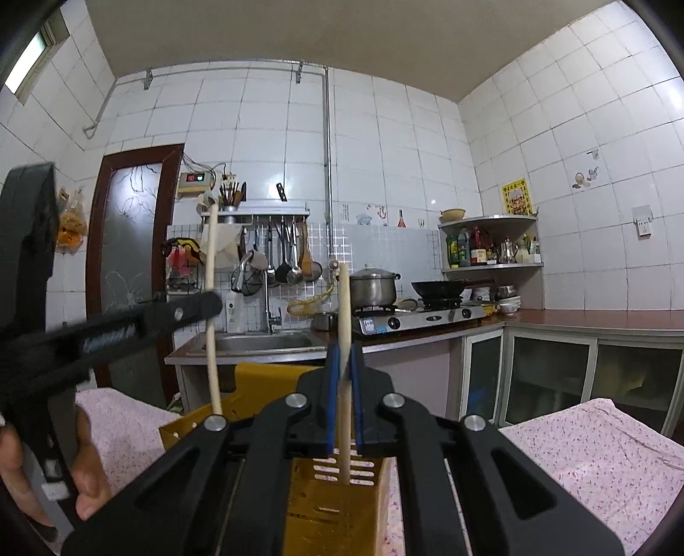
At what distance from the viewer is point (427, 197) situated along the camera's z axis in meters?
1.741

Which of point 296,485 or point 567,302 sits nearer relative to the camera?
point 296,485

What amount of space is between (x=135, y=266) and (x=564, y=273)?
2578 mm

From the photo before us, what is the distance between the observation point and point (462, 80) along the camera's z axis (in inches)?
63.72

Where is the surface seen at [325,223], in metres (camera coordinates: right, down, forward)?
(-0.099, -0.330, 1.489)

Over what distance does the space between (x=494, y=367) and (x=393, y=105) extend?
195.5 centimetres

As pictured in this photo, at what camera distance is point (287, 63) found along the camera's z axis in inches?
55.43

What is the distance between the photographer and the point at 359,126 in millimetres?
1606

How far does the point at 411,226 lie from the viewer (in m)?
1.681

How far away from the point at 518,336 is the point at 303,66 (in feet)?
7.436

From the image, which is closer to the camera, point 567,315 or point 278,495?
point 278,495

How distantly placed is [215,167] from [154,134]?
0.560 metres

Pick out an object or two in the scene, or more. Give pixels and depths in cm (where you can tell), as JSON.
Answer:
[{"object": "hanging utensil rack", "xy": [273, 239], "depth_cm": 132.5}, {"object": "corner shelf", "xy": [491, 243], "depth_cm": 160.7}, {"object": "pink flowered cloth", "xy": [599, 445]}]

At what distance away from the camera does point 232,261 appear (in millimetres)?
1217

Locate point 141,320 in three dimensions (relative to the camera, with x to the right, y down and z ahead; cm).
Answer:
(-8.1, 1.6, 8.2)

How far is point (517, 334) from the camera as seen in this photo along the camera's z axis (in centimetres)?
107.9

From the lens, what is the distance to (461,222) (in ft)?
5.230

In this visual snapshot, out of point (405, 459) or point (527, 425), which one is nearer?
point (405, 459)
